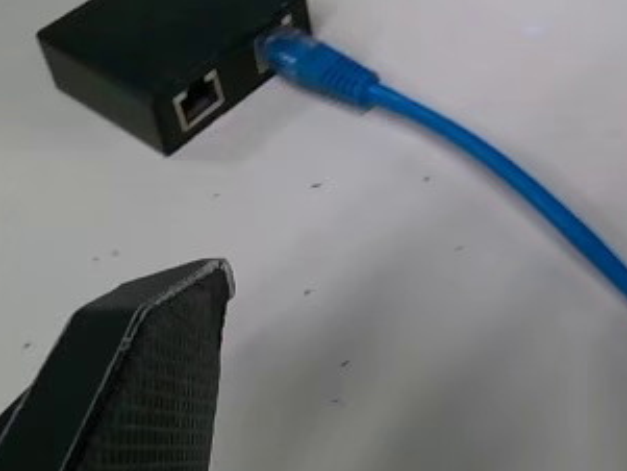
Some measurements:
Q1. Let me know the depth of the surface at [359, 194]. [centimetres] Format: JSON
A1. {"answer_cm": 19.3}

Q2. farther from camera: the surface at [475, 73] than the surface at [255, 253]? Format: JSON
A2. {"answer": true}

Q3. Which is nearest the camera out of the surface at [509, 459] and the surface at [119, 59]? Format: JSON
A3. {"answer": "surface at [509, 459]"}

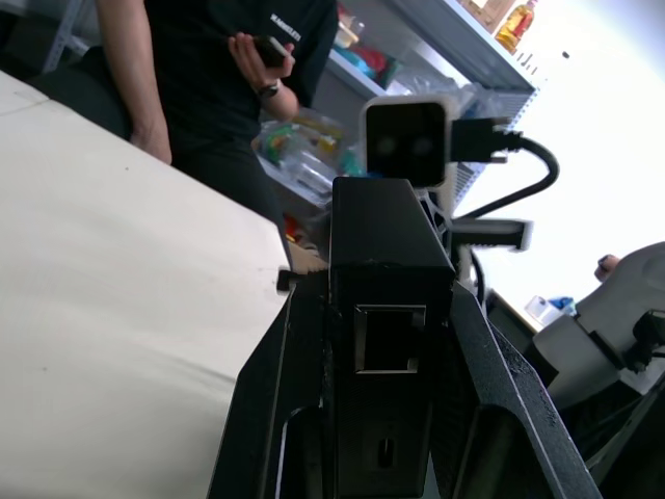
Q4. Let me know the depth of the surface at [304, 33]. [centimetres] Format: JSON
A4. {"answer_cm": 97.1}

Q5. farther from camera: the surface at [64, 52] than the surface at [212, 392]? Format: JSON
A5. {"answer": true}

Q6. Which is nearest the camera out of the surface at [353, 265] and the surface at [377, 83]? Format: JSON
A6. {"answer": "surface at [353, 265]"}

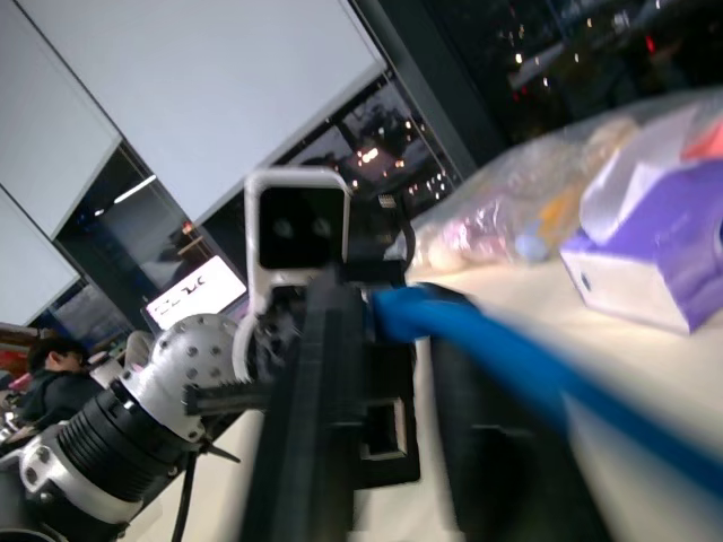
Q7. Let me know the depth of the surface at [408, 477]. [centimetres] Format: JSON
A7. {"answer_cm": 11.7}

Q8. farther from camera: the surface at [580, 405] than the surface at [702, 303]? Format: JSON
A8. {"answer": false}

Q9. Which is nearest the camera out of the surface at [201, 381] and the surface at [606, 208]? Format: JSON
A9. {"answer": "surface at [201, 381]"}

